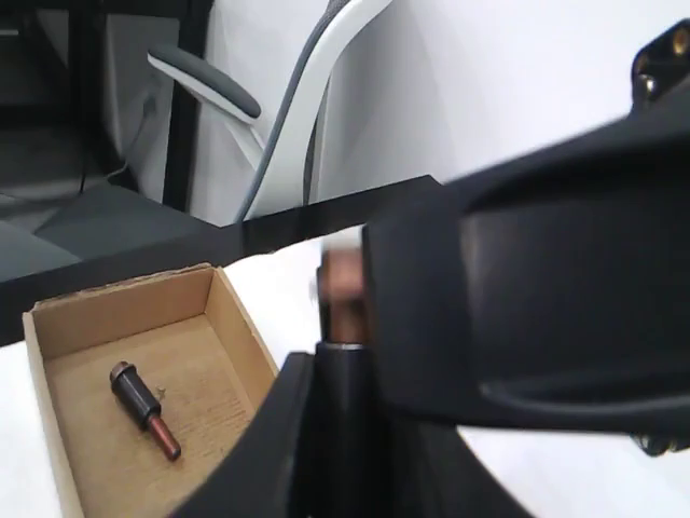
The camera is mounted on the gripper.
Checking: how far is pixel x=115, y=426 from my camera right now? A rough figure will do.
around 36 cm
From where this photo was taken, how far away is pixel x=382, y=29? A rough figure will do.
around 75 cm
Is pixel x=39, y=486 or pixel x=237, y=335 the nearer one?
pixel x=39, y=486
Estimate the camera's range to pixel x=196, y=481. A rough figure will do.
around 34 cm
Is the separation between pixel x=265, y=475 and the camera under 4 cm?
no
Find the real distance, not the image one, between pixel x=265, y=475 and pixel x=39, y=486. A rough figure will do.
around 32 cm
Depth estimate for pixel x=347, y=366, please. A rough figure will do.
around 9 cm
